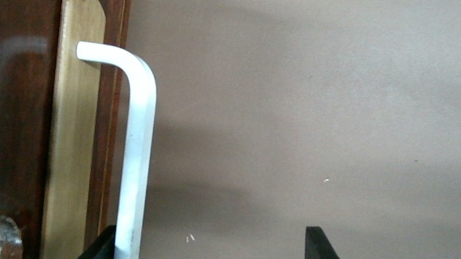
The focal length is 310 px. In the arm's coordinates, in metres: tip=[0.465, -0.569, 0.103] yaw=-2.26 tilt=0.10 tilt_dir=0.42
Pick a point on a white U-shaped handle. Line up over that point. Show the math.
White U-shaped handle: at (140, 77)
Where the gripper would land: (235, 191)
Gap right in the picture ~ -0.022 m
Gap up in the picture ~ 0.084 m
Picture right, in the arm's axes = (cos(yaw), sin(yaw)) = (cos(-2.26), sin(-2.26)) = (-0.636, -0.772)
Picture up, in the arm's axes = (-sin(yaw), cos(yaw)) = (0.772, -0.636)
Move = gap right * picture right + gap up * picture up = -0.022 * (-0.636, -0.772) + 0.084 * (0.772, -0.636) = (0.079, -0.036) m
New position = tip + move = (0.465, -0.569) + (0.079, -0.036) = (0.544, -0.605) m
Length of the move = sqrt(0.079**2 + (-0.036)**2) = 0.087 m
Already lined up (within 0.02 m)? 0.087 >= 0.02, so no
